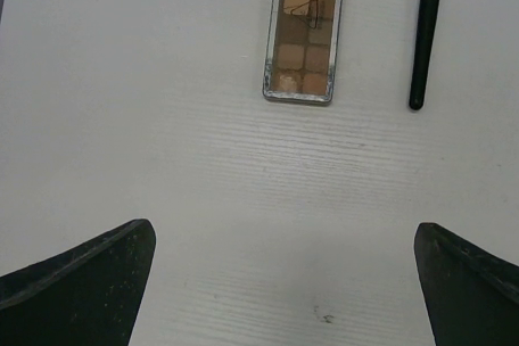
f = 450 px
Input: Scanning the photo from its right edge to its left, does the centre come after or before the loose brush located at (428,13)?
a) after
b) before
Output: a
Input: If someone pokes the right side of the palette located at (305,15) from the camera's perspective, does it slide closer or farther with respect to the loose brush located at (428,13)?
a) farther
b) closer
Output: a
